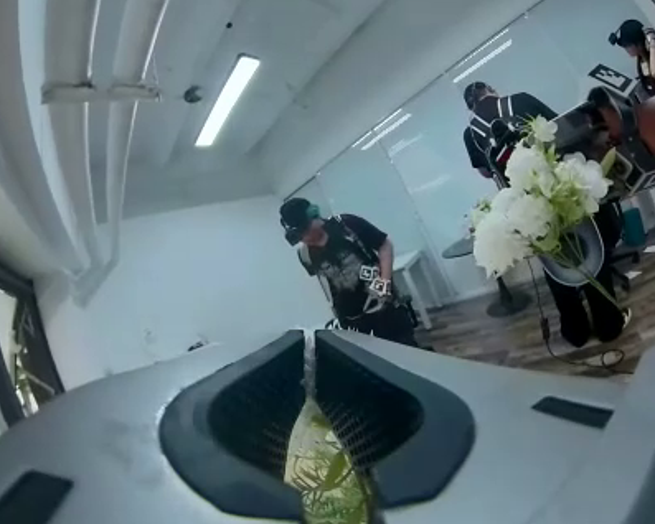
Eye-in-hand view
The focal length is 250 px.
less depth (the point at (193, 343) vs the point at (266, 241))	point at (193, 343)
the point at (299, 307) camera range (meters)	3.59
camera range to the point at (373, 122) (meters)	2.66
